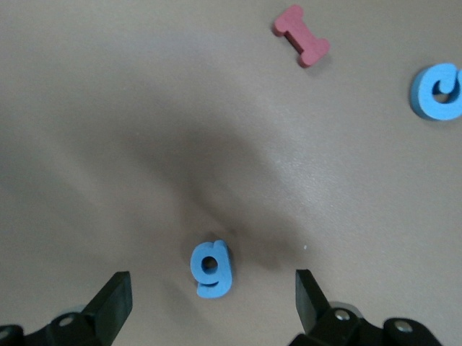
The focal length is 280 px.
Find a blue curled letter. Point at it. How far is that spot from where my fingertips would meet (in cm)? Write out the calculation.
Where the fingertips would meet: pixel (214, 275), depth: about 16.4 cm
Blue curled letter: pixel (442, 78), depth: about 15.4 cm
Ahead = object depth - fingertip depth = 15.4 - 16.4 = -1.0 cm
Right of the fingertips: about 12.7 cm
Down from the fingertips: about -11.3 cm
Distance = sqrt(ahead^2 + right^2 + down^2) = sqrt((-1.0)^2 + 12.7^2 + (-11.3)^2) = 17.0 cm
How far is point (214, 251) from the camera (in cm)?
16.7
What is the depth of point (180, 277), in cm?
17.7
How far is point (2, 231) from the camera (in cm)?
17.4
